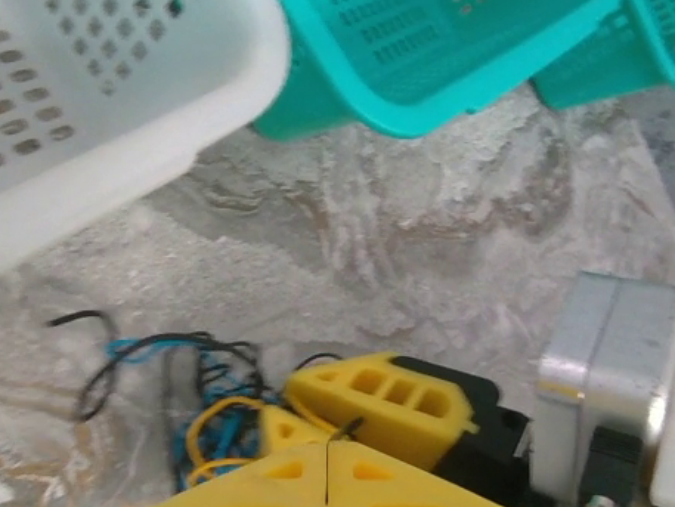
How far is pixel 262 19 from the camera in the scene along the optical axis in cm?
19.3

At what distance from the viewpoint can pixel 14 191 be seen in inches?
5.42

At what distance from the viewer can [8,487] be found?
208mm

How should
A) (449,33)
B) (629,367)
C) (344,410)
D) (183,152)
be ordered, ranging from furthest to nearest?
1. (449,33)
2. (344,410)
3. (183,152)
4. (629,367)

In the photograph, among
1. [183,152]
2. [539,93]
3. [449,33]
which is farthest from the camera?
[539,93]

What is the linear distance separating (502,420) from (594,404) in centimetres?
7.2

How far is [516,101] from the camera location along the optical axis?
450 mm

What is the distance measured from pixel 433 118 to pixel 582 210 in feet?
0.921

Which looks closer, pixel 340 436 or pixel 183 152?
pixel 183 152

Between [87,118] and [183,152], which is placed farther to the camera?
[87,118]

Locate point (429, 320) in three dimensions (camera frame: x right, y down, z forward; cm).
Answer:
(5.4, 3.9, 34.4)

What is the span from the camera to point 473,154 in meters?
0.405

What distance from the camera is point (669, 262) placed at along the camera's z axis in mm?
521

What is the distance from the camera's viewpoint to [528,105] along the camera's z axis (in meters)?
0.458

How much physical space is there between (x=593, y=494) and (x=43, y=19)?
264 millimetres

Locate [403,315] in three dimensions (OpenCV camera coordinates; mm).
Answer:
(38, 36, 334)

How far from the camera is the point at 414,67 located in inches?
15.09

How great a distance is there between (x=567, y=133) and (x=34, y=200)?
0.438m

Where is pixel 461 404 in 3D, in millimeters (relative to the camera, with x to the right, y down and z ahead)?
(38, 47, 181)

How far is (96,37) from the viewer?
0.771 feet

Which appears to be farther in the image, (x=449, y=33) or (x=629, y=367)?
(x=449, y=33)

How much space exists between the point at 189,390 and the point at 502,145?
0.949 feet

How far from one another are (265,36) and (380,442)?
0.454ft
